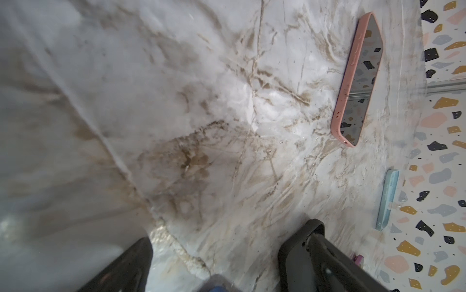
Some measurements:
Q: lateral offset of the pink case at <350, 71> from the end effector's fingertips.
Right: 5.9 inches.
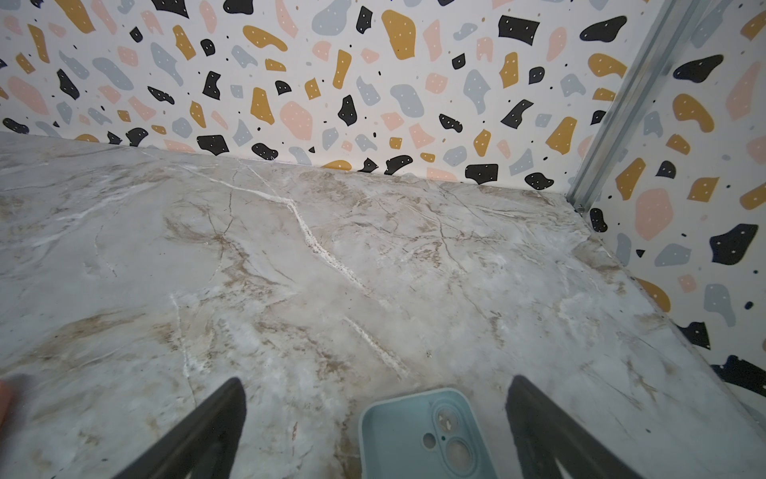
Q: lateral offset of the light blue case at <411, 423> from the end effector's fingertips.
Right: 0.9 inches.
